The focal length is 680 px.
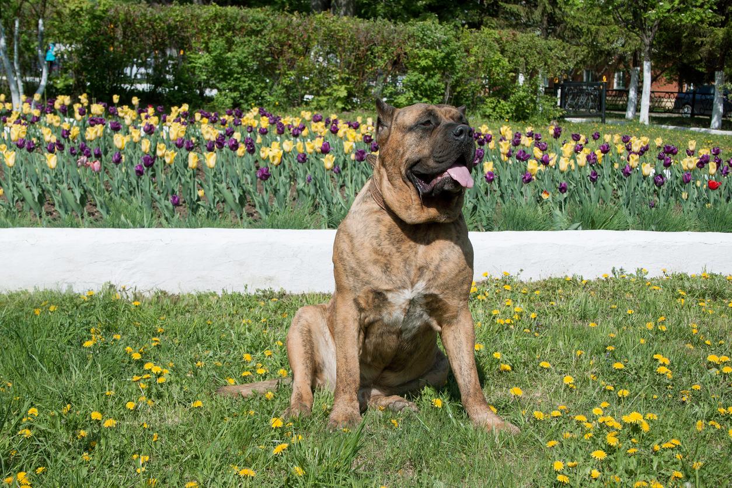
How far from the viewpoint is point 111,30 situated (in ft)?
43.0

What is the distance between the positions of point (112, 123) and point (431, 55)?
26.2 feet

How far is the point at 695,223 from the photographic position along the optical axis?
6113mm

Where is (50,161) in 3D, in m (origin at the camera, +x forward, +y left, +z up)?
(5.84, 2.70, 0.71)

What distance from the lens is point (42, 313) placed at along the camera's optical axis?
4.30 m

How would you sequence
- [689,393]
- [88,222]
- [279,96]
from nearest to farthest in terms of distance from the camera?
[689,393] < [88,222] < [279,96]

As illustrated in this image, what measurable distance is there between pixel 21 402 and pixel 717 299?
4.67 metres

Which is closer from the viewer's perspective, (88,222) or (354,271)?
(354,271)

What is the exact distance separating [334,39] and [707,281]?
993cm

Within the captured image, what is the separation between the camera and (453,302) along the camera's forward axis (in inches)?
120

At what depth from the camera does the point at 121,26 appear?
43.3ft

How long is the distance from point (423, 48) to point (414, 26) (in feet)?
2.69

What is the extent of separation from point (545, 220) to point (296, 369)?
133 inches

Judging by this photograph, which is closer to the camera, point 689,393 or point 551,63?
point 689,393

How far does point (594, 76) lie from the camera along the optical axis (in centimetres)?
4062

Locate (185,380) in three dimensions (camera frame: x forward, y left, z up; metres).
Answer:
(3.49, 0.92, -0.70)

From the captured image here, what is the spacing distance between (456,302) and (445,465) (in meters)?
0.70

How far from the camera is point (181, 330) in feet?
13.8

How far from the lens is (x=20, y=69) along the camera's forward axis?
13062mm

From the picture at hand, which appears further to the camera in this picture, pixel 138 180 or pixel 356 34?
pixel 356 34

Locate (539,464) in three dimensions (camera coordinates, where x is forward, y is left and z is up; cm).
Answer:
(273, -70, -89)

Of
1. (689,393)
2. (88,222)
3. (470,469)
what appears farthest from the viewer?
(88,222)

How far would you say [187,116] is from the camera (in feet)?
27.9
